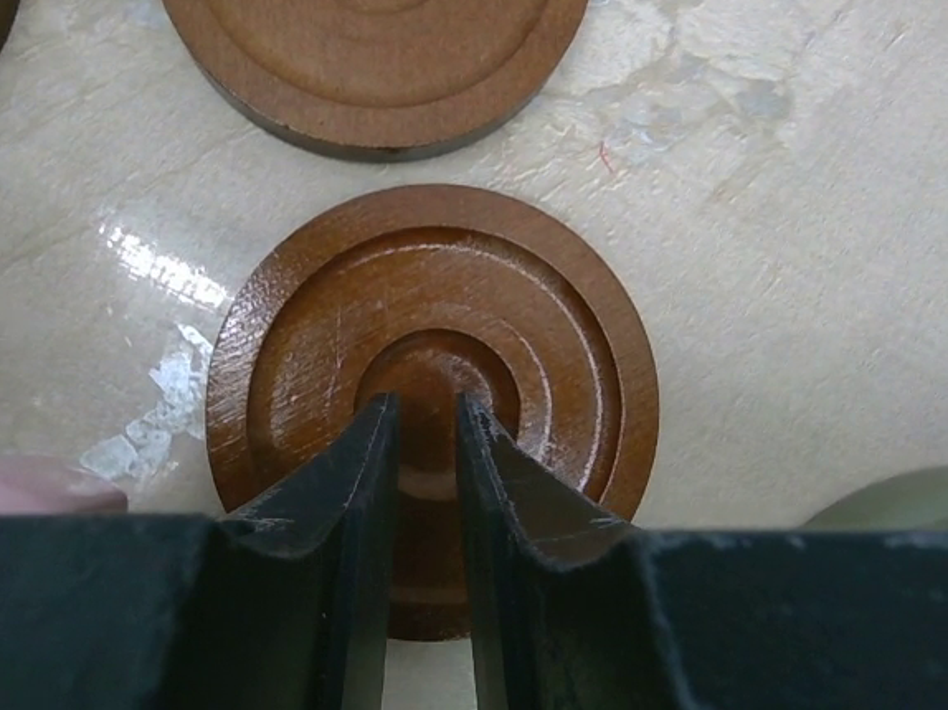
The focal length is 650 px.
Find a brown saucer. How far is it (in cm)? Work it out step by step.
Location: (365, 40)
Opposite edges: (185, 42), (568, 42)
Size in pixels = 568 - 185 = 383 px
Real size ~ 9.3 cm
Distance = focal length * real size / size in pixels = 650 * 9.3 / 383 = 15.8 cm
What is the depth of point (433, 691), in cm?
16.4
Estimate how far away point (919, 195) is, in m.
0.180
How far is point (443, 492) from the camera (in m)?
0.161
